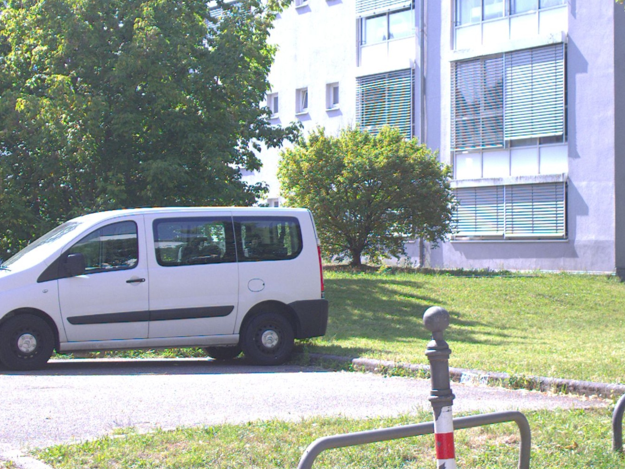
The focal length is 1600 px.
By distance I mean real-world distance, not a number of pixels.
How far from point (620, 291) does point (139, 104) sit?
10.3 m

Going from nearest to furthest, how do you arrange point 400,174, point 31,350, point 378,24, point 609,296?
1. point 31,350
2. point 609,296
3. point 400,174
4. point 378,24

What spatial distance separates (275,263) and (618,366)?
452 cm

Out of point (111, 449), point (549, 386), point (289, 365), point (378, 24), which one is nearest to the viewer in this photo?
point (111, 449)

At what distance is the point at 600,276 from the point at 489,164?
245 inches

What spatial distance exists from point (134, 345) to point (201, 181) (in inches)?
334

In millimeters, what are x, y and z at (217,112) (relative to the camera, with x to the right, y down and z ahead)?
(-1583, -2016, 26644)

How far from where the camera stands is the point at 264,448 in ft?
32.3

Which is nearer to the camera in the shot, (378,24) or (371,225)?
(371,225)

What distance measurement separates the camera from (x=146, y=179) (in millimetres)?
28994

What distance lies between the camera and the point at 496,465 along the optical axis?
31.1ft

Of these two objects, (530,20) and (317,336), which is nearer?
(317,336)

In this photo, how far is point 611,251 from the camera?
3454 centimetres

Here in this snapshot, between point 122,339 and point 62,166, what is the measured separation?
28.4ft

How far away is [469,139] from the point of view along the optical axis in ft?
129

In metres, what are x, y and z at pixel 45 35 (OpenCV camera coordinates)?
(-4.47, -3.31, 26.75)

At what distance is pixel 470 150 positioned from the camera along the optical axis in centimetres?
3924

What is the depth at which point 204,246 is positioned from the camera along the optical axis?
20.8 metres

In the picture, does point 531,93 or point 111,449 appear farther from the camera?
point 531,93

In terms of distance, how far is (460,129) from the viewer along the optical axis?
39509mm

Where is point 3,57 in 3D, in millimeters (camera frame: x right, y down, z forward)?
(-5322, -3035, 27476)

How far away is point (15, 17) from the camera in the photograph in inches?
1161

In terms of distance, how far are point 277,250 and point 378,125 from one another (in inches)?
919
